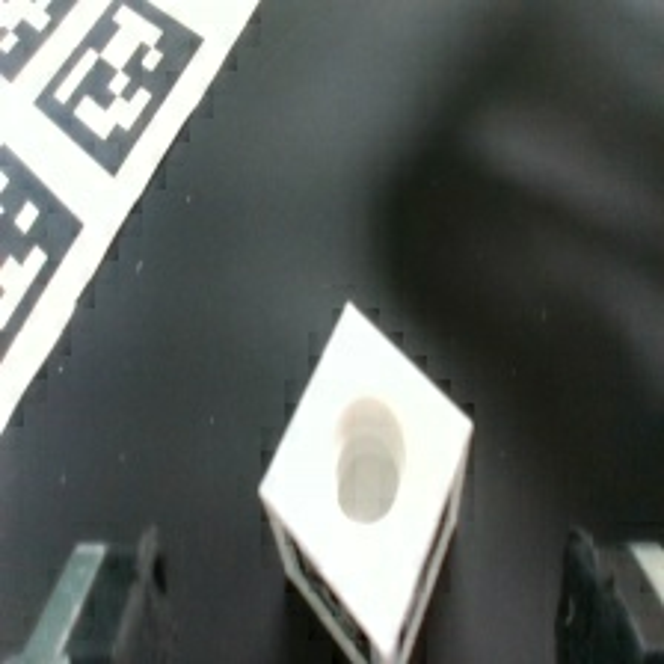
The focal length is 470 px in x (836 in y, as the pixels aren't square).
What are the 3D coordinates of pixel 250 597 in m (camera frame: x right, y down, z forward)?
(-0.021, 0.038, 0.116)

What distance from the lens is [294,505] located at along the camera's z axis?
9.1 centimetres

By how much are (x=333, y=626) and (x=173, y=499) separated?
50 mm

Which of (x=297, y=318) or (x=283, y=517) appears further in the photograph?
(x=297, y=318)

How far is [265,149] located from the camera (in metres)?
0.164

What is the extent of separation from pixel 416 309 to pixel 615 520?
0.190ft

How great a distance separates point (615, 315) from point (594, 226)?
0.018 meters

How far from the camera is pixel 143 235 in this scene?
0.515ft

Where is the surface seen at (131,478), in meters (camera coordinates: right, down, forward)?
(-0.057, 0.024, 0.130)

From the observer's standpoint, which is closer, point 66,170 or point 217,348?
point 217,348

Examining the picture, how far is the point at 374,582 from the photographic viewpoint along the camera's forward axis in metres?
0.085

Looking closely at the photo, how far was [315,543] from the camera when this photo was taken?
8.8cm

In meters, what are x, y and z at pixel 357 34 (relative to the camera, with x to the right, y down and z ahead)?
(0.008, -0.063, 0.179)

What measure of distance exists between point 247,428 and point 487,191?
0.085 m

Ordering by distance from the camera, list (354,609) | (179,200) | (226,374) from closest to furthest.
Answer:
(354,609) < (226,374) < (179,200)

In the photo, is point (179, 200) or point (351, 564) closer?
point (351, 564)

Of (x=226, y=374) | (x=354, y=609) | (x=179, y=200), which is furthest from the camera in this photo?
(x=179, y=200)

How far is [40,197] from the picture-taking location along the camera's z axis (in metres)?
0.166

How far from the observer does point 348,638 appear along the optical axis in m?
0.100

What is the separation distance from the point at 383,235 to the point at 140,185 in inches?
3.36

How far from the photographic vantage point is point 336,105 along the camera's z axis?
16.8 cm

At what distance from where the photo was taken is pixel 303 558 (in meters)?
0.093

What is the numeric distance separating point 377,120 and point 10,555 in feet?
0.435
